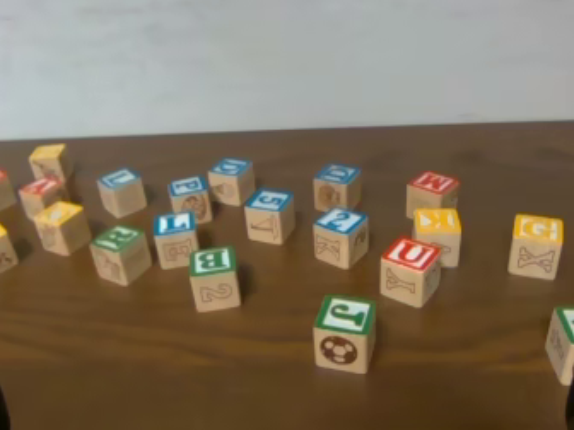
Give your best guess for how wide the cube at <407, 270> is.
37 millimetres.
How far away does the cube at <407, 270> sit from the point where this was shot?
349 millimetres.
